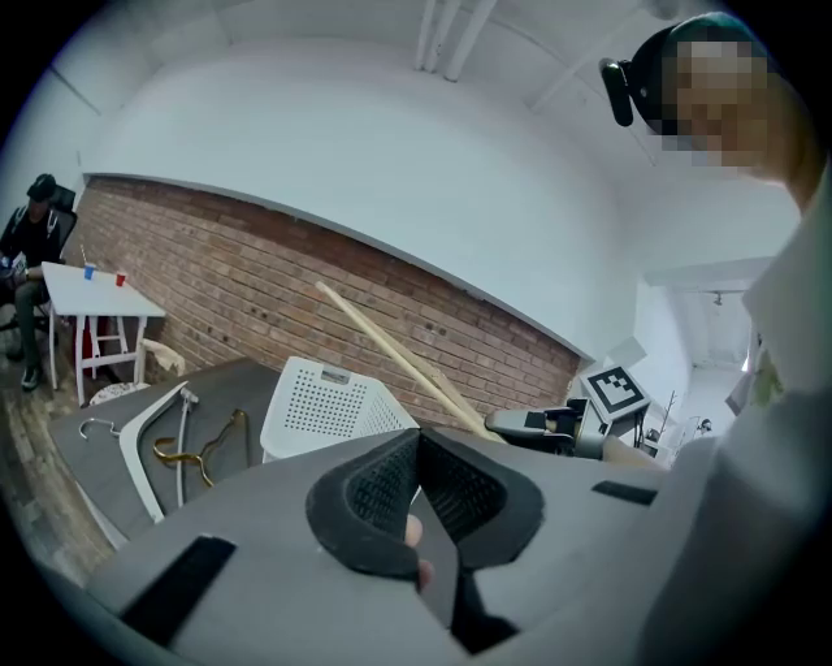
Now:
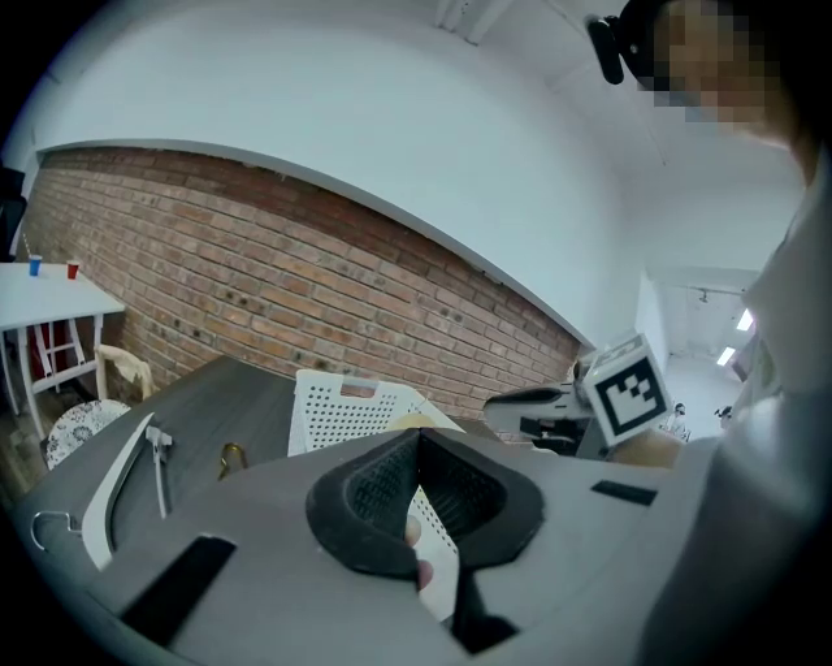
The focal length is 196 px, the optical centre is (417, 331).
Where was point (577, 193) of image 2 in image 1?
[559, 208]
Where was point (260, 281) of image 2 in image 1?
[278, 300]
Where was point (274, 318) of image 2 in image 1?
[287, 329]
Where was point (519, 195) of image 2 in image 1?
[493, 219]
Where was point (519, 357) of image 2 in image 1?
[508, 369]
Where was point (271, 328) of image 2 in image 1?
[284, 337]
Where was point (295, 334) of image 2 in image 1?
[303, 343]
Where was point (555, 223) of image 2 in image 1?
[534, 239]
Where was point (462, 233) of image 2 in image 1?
[436, 258]
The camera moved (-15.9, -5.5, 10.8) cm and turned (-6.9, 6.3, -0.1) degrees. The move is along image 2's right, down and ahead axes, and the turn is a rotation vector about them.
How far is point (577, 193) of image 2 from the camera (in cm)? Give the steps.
Match in image 1: (559, 208)
Lens distortion: too large to triangulate
Depth ≈ 78.8 cm
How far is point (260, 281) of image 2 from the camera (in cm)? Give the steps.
Match in image 1: (278, 300)
Lens distortion: too large to triangulate
Depth ≈ 56.3 cm
